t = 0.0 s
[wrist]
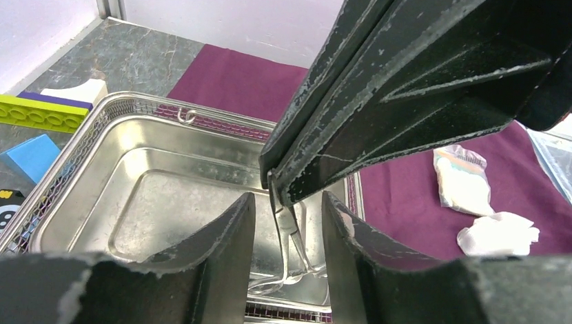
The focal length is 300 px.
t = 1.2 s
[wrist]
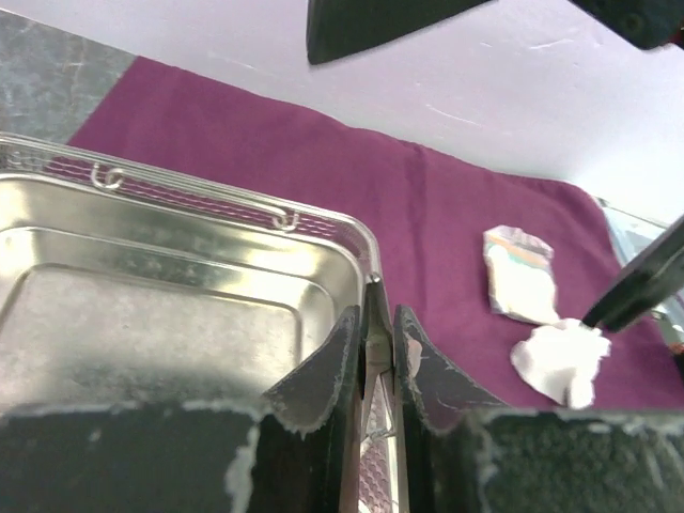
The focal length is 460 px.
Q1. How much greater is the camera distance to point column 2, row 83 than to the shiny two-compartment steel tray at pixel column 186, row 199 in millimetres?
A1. 83 mm.

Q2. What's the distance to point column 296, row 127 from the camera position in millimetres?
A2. 490 mm.

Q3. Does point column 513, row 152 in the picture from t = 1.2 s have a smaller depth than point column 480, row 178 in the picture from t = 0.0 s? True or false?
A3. False.

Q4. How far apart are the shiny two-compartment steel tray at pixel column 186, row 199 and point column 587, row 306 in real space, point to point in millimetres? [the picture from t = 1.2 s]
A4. 418 mm.

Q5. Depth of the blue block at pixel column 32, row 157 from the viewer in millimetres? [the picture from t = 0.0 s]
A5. 262 mm.

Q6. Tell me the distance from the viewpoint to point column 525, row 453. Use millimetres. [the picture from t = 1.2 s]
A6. 30 mm.

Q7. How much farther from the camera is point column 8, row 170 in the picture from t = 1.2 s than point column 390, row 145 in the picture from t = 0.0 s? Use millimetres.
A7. 190 mm.

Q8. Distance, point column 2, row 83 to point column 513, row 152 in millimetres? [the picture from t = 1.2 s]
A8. 544 mm.

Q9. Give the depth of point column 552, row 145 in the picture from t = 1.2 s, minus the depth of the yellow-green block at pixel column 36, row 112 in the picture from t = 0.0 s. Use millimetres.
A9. 299 mm.

